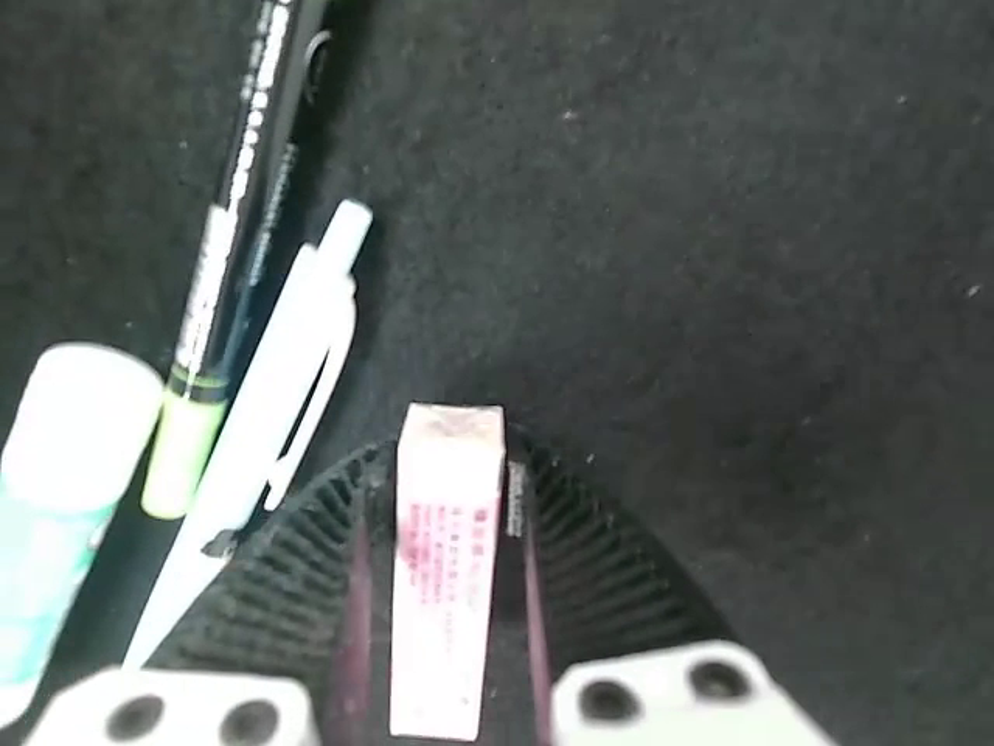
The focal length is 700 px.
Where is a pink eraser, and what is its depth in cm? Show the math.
Location: (446, 577)
Endpoints: (393, 568), (492, 575)
Apparent size = √((492 − 393)² + (575 − 568)²) = 99 px
Real size ≈ 1.8 cm
Depth = focal length × real size / apparent size = 700 × 1.8 / 99 = 12.7 cm
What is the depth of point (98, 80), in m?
0.109
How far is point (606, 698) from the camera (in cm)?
7.8
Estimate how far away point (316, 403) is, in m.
0.129
